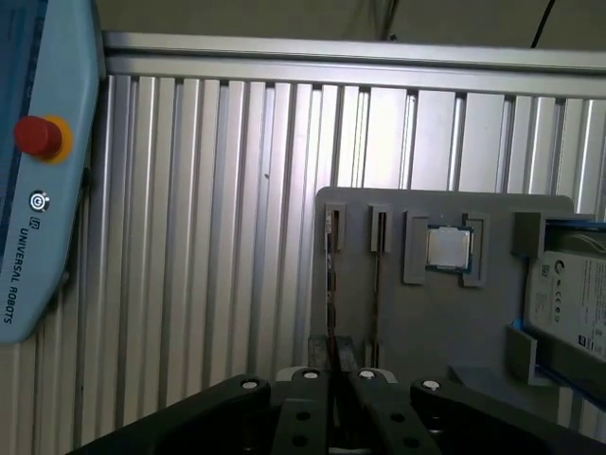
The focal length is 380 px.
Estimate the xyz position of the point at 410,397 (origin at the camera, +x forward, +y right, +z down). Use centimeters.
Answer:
(10.4, 3.0, 4.6)

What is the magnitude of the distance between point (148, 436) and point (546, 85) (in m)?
0.36

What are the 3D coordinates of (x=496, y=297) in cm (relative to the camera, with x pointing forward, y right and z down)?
(30.2, 15.7, 5.3)

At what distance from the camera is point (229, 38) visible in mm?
316

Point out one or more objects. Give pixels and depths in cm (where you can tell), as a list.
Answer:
- grey parts holder (416, 321): 30.8 cm
- processor chip (446, 248): 29.6 cm
- ram (330, 285)
- pale blue teach pendant (38, 190): 29.4 cm

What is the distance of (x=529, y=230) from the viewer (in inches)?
10.86

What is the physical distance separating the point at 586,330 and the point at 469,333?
0.291 ft

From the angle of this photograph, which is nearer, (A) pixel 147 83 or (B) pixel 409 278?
(B) pixel 409 278

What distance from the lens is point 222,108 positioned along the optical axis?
323 millimetres

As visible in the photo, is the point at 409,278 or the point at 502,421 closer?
the point at 502,421

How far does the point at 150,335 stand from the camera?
13.09 inches

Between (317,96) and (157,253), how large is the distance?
0.19m

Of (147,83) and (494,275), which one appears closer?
(494,275)

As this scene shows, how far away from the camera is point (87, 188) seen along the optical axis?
0.33 meters

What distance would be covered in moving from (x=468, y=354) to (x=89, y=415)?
13.43 inches

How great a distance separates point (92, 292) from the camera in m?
0.34

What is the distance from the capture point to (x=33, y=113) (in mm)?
292

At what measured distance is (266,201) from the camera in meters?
0.32
